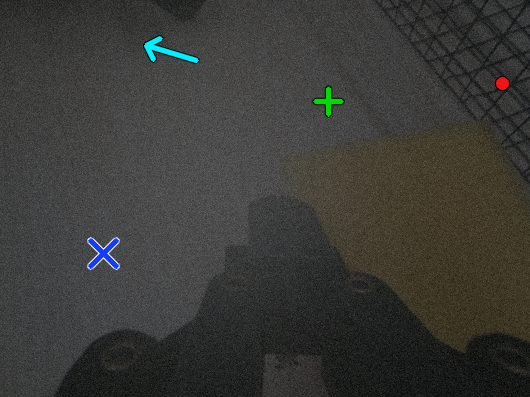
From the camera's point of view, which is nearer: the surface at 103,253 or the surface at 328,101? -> surface at 103,253
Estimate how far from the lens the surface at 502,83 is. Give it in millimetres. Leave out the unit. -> 165
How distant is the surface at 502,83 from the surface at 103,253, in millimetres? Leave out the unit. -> 185
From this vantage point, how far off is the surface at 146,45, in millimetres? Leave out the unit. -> 184
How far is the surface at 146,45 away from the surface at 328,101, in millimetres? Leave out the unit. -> 100
